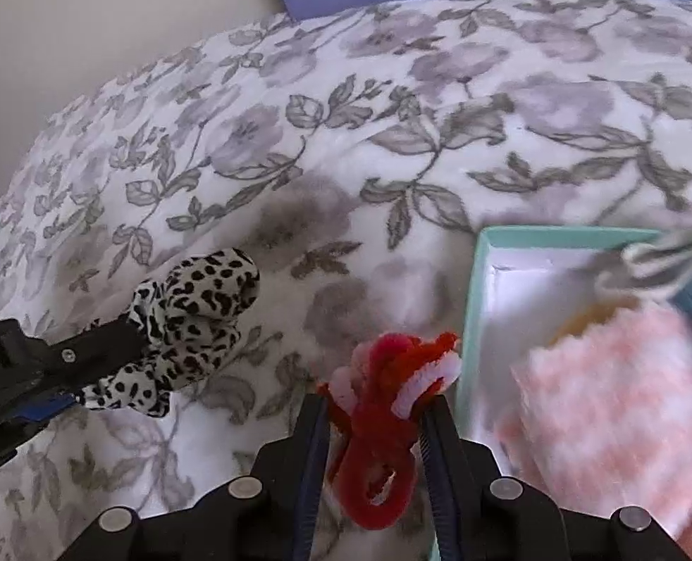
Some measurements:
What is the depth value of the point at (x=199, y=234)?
About 26.8 centimeters.

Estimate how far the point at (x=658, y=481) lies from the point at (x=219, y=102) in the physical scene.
Straight line: 38.3 centimeters.

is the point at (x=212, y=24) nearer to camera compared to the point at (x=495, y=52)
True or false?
False.

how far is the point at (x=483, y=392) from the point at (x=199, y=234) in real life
Estimated: 19.8 centimeters.

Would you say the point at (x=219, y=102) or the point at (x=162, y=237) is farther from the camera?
That would be the point at (x=219, y=102).

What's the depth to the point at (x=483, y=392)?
I'd say 16.0 centimeters.

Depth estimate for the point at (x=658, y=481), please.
Approximately 8.5 centimeters.

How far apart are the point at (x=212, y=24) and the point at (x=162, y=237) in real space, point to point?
I'd say 33.0 centimeters.

